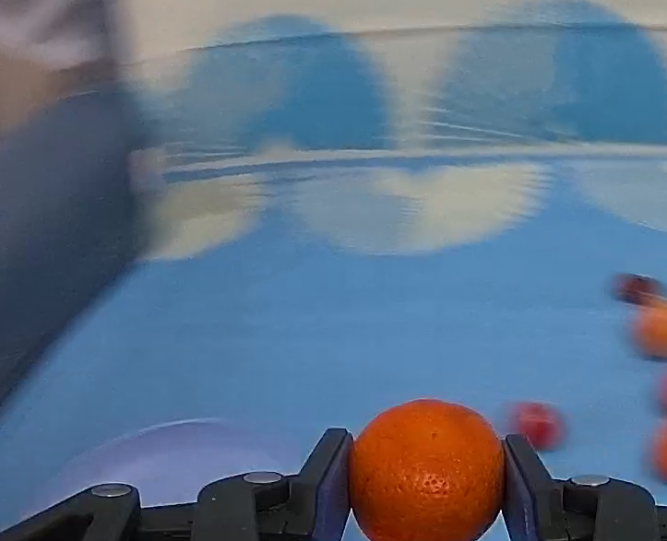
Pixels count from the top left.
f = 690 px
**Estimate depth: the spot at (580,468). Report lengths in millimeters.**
370 mm

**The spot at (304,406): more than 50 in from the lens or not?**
no

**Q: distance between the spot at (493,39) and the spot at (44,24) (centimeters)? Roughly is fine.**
56 cm

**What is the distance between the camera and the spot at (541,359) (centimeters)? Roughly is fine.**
46 cm

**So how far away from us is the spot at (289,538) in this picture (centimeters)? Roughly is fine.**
10 cm

